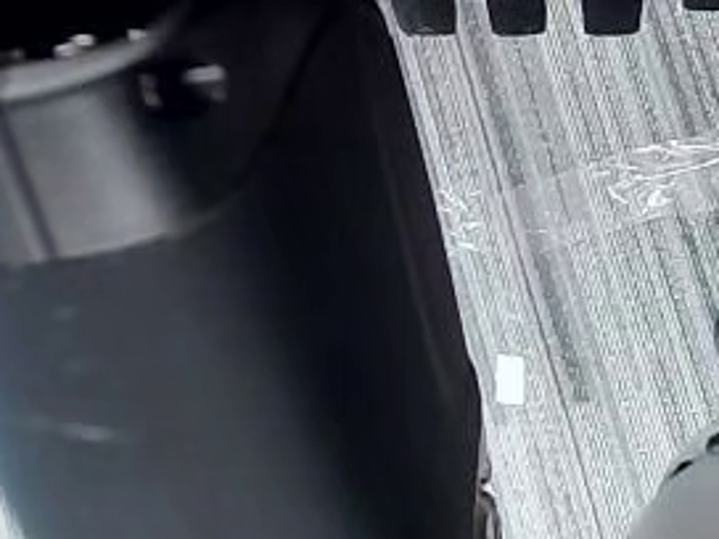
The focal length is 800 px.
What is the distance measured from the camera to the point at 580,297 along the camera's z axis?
60.8 centimetres

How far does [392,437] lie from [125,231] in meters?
0.027

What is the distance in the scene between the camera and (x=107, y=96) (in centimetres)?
4.5

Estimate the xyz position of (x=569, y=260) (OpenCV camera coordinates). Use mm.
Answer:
(161, -6, 610)

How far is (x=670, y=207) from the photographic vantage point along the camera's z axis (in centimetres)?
57.2

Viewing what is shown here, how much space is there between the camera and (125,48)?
46mm

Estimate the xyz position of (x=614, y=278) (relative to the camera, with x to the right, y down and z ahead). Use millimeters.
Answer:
(192, 9, 594)

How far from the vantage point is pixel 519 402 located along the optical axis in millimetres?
635

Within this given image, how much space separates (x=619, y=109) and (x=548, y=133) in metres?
0.060

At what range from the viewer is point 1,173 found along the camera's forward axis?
0.047m

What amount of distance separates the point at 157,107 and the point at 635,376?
594 millimetres

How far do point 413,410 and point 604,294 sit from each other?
22.15 inches

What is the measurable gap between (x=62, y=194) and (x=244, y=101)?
11mm

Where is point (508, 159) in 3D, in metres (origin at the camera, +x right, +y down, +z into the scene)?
(0.117, -0.087, 0.627)

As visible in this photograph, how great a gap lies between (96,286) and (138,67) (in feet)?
0.041

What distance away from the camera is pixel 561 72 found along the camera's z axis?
23.72 inches

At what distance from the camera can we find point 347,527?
6.1cm

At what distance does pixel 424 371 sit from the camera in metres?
0.069
